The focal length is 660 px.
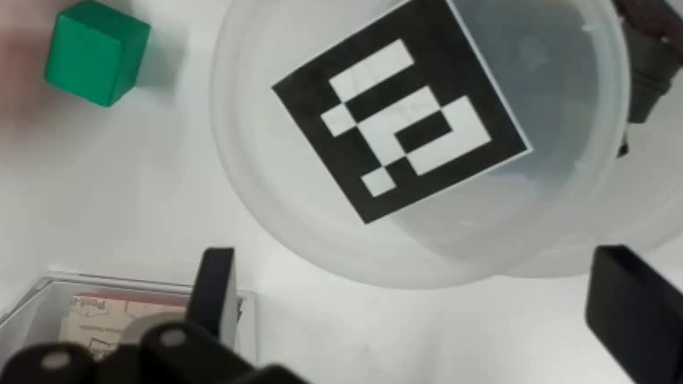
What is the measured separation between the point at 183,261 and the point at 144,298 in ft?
0.09

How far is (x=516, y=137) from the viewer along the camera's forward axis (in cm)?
20.4

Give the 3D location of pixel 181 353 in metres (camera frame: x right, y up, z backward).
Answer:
(-0.027, -0.027, -0.109)

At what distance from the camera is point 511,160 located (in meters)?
0.21

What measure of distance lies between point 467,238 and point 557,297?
11.2 cm

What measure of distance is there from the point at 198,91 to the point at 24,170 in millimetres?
105

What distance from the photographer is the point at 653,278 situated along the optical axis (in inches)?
5.58

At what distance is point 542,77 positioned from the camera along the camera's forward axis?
0.640ft

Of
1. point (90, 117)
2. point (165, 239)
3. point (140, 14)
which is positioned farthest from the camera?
point (165, 239)

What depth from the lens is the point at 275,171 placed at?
0.726 feet

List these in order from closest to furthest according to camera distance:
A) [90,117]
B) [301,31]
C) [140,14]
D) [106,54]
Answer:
1. [301,31]
2. [106,54]
3. [140,14]
4. [90,117]

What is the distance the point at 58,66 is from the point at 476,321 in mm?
221

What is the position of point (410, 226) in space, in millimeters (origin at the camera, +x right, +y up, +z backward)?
(23, -11, -223)

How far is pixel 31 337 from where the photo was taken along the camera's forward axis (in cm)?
31.2

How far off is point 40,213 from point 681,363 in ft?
0.96

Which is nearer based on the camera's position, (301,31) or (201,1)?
(301,31)

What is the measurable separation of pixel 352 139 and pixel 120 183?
15.1cm

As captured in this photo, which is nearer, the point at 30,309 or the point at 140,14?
the point at 140,14

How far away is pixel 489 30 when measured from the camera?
7.52 inches

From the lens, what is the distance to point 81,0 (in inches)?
10.78

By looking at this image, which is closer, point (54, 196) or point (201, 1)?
point (201, 1)

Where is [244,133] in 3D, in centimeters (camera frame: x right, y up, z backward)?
(-3.2, 1.9, -21.6)

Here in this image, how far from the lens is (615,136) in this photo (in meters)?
0.20
